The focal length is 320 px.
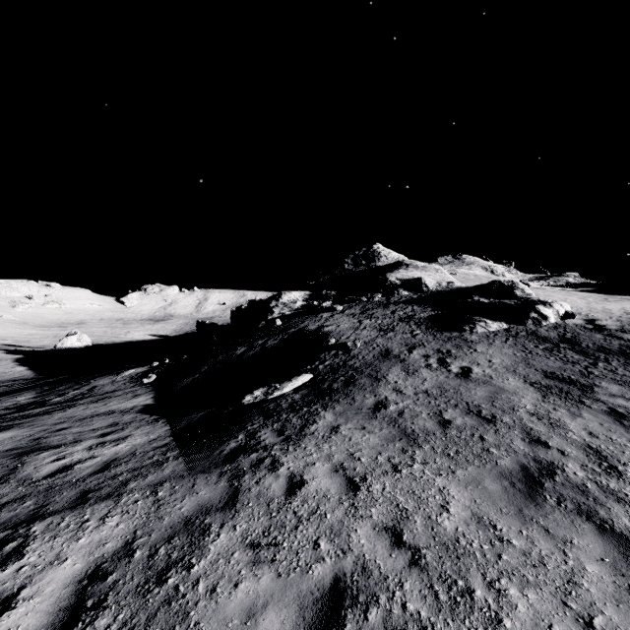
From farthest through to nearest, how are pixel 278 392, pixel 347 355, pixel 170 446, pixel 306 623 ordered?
pixel 347 355 > pixel 278 392 > pixel 170 446 > pixel 306 623

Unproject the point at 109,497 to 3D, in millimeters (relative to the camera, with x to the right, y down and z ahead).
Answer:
(-3815, 3394, 5855)

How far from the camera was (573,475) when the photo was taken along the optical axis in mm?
5512

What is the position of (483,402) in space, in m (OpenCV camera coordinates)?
(4.74, 2.45, 8.84)

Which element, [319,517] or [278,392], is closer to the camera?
[319,517]

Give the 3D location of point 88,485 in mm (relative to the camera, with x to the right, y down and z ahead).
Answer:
(-4685, 3526, 6504)

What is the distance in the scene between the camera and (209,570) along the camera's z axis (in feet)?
13.7

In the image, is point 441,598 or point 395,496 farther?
point 395,496

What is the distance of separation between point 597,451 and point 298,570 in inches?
242

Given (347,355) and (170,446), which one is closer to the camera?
(170,446)

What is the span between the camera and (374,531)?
4652 mm

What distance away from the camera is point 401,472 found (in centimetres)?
608

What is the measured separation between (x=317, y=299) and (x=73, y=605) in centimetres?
3005

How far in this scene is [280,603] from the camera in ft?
12.0

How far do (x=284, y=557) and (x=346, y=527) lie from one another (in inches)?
40.0

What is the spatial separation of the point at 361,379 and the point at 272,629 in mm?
8626

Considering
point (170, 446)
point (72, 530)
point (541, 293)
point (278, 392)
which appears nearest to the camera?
point (72, 530)

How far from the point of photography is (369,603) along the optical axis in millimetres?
3590

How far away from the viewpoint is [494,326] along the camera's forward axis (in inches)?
660

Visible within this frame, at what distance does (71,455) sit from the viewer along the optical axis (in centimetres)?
823

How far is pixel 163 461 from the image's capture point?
7.41m

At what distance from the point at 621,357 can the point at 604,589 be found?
11.3 metres

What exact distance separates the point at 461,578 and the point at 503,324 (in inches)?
624
